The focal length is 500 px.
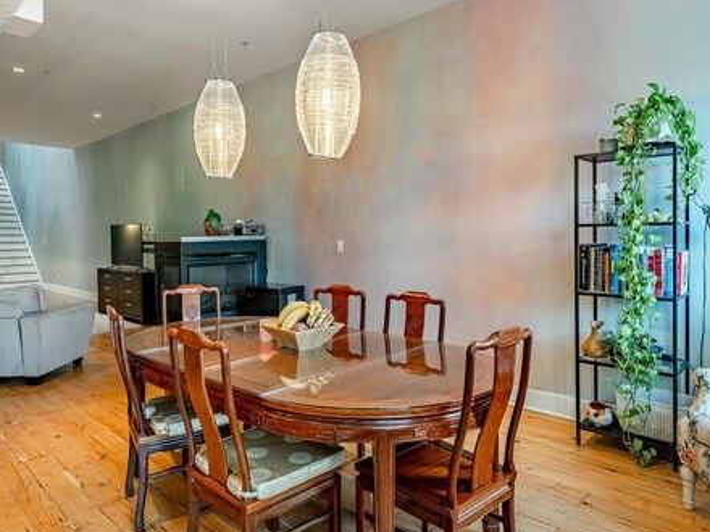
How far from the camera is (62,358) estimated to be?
4.58 m

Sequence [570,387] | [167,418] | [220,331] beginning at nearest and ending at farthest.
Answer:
[167,418], [220,331], [570,387]

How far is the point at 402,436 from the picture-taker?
1.65m

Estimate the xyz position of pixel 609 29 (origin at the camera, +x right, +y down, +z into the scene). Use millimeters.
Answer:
(1644, -1538, 3241)

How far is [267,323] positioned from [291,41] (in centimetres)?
313

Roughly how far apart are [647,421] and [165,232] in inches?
260

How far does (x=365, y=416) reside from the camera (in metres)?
1.62

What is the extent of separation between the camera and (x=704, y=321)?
302cm

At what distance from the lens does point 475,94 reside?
12.7ft

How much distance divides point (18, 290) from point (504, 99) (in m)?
4.45

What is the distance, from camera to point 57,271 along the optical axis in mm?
10428

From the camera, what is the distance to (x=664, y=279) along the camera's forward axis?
2.86 metres

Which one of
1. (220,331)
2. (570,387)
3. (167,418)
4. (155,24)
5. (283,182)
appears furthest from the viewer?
(283,182)

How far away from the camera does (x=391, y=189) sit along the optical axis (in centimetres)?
449

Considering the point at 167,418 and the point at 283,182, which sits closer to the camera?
the point at 167,418

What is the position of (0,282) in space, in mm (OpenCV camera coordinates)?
(-7366, 345, 10115)

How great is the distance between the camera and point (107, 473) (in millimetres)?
2789

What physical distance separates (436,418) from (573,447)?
76.6 inches

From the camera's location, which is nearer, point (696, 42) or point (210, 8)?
point (696, 42)

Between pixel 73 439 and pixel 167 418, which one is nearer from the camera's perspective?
pixel 167 418

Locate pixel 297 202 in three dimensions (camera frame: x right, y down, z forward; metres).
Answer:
(-0.63, -0.70, 5.42)

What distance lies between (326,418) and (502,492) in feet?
2.41

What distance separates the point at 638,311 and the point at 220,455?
2.34 meters
